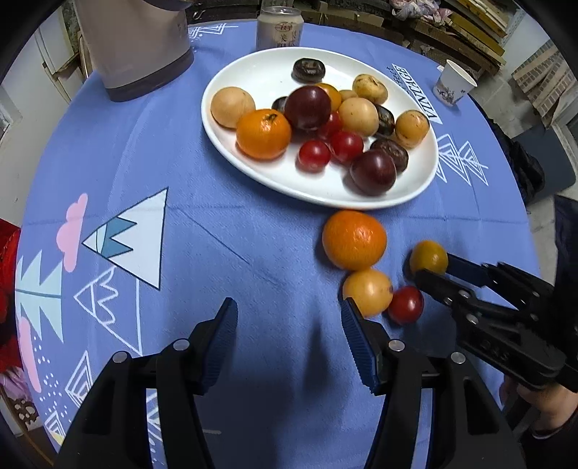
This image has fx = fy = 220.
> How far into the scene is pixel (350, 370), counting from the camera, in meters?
0.159
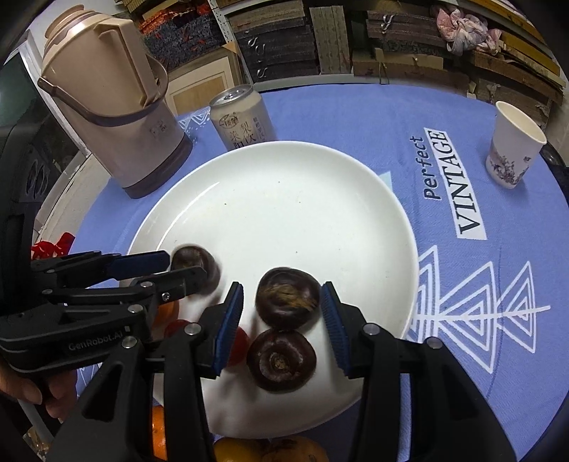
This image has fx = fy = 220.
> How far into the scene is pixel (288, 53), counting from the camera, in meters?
0.844
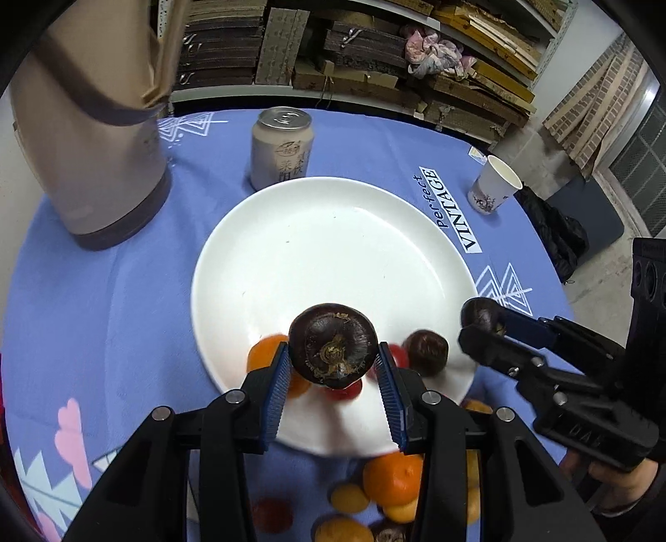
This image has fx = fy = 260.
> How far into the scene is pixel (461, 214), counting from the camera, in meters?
0.350
